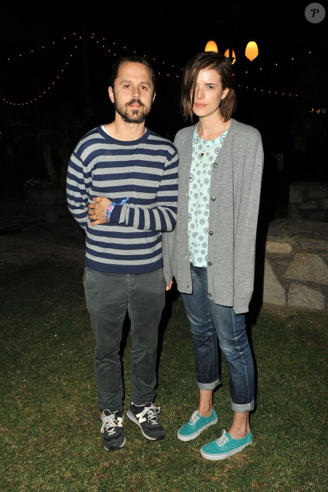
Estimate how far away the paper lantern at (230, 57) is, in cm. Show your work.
Edge pixels: (225, 50), (235, 62)
True size ≈ 32.2 cm
Size in the image = √((235 − 225)² + (62 − 50)²) = 16 px
Focal length ≈ 470 px
Distance = focal length × true size / size in the image = 470 × 32.2 / 16 = 945.9 cm
